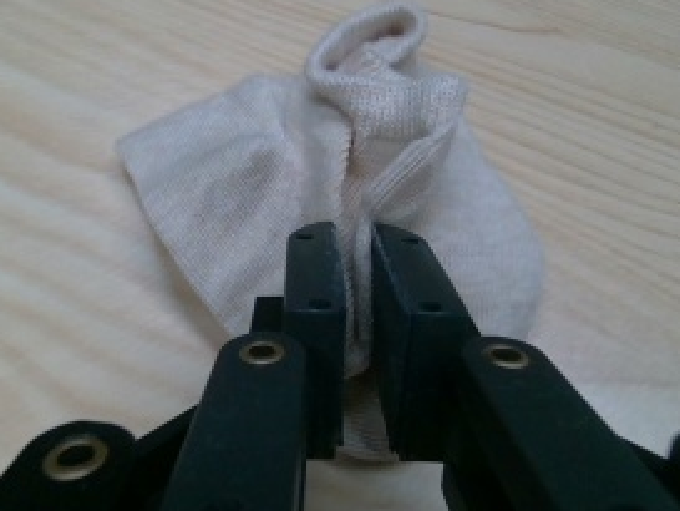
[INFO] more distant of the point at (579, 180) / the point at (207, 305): the point at (579, 180)
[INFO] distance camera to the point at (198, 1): 6.5 in
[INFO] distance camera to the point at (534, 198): 5.7 in
